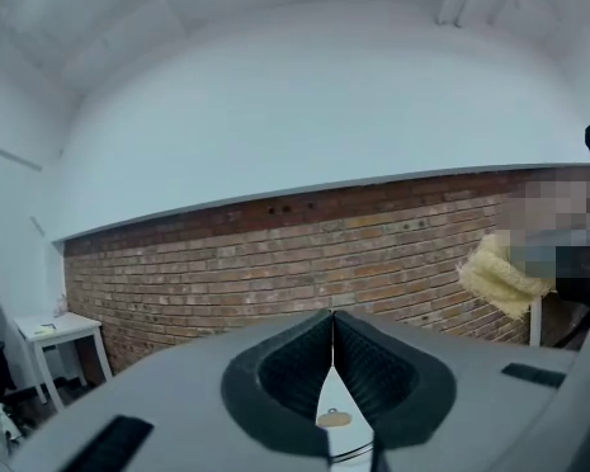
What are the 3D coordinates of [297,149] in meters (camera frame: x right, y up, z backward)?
(0.003, 0.380, -0.790)

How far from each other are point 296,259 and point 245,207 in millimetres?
365

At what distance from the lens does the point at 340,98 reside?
0.769m

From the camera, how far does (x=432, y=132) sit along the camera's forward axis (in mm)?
675

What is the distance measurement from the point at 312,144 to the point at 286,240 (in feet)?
1.504

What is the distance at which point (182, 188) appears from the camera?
0.887 meters

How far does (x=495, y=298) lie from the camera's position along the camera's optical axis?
0.140 meters

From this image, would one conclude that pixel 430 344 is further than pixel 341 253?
No

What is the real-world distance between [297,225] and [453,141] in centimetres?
87.4

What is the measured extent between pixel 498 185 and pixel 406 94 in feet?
2.516

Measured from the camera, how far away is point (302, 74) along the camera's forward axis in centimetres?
82.1

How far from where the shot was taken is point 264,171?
0.809 m

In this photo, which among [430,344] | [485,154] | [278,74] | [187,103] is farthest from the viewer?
[187,103]

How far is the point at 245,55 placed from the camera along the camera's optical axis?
2.999 ft

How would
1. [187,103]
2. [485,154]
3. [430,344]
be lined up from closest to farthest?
[430,344]
[485,154]
[187,103]

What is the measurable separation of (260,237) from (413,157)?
799mm

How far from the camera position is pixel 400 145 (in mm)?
704

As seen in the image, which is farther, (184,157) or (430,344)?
(184,157)

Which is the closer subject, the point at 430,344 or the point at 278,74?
the point at 430,344

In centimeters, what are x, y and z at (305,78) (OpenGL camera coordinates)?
(2.3, 82.5, -81.5)

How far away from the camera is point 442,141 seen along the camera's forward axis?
66.4cm

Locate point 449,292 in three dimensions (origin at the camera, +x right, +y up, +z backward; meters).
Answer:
(0.738, -0.298, -0.737)

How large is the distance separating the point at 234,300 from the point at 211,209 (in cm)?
47.5
